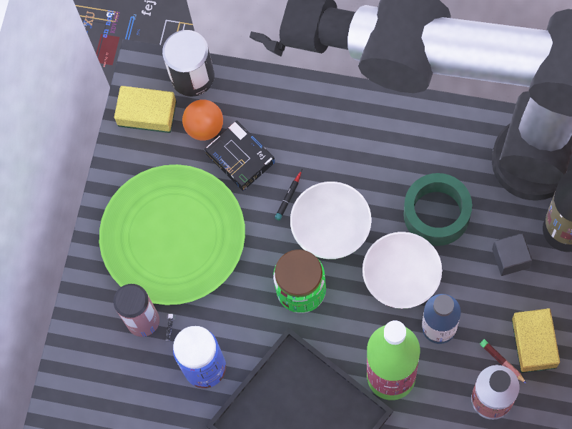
Q1. I need the width of the jar located at [299, 281].
1: 0.01 m 2: 0.02 m 3: 0.04 m 4: 0.08 m
A1. 4

Q2. I need the width of the sponge located at [145, 109].
1: 0.13 m 2: 0.07 m
A2. 2

Q3. I need the width of the ball.
1: 0.04 m 2: 0.06 m
A3. 2

Q4. I need the width of the can located at [188, 63].
1: 0.03 m 2: 0.07 m 3: 0.33 m 4: 0.15 m
A4. 2

Q5. Estimate the true distance between the jar located at [299, 281] and the ball located at [202, 119].
1: 0.71 m 2: 0.33 m 3: 0.48 m
A5. 2

Q6. how big is the sponge located at [145, 109] lengthwise
1: 0.25 m 2: 0.15 m 3: 0.09 m 4: 0.06 m
A6. 3

